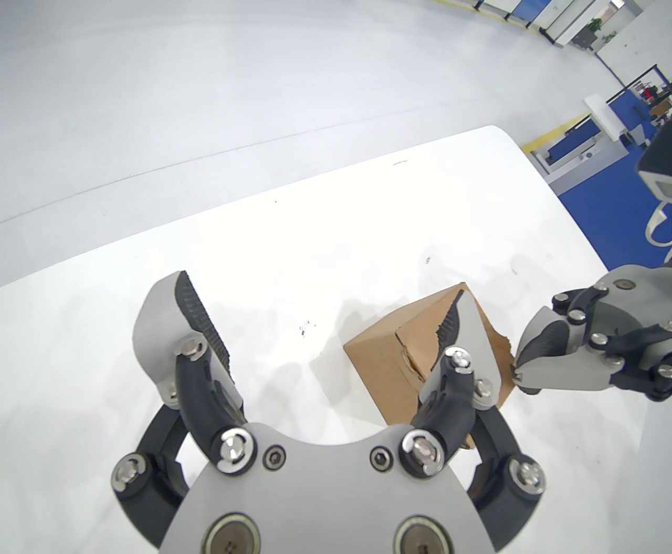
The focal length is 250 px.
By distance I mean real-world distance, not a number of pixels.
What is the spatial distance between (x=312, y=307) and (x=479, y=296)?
21.9 cm

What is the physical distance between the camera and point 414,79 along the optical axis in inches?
73.51

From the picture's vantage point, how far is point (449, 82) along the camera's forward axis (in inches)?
82.09

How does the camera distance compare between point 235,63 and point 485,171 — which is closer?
point 485,171

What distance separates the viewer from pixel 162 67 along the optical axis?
102.7 centimetres

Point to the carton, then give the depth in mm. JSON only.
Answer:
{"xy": [391, 355], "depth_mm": 168}

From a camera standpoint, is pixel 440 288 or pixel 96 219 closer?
pixel 440 288

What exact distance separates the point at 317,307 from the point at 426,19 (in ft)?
12.528

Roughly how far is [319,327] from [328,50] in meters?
2.068

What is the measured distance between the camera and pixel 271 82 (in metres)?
1.255

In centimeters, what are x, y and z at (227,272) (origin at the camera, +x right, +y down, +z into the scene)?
(-8.3, -1.0, 21.0)

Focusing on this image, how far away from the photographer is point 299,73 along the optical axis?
1374mm

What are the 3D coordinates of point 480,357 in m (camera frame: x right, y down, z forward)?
(0.053, 0.025, 0.085)

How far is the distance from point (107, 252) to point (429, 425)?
234 mm

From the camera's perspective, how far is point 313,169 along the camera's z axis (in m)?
1.164

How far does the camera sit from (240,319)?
20.0 cm

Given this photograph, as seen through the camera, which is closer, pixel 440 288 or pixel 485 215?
pixel 440 288

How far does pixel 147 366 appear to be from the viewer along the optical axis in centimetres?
7.6
